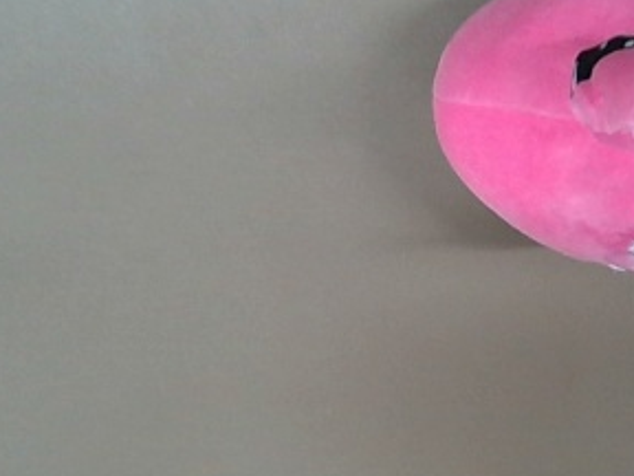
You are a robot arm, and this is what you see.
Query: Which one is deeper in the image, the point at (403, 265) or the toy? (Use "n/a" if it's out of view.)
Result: The point at (403, 265)
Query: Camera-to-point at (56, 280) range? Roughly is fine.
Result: Around 57 cm
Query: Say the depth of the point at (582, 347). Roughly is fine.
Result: Around 54 cm
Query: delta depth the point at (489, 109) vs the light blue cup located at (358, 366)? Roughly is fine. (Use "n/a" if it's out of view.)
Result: n/a
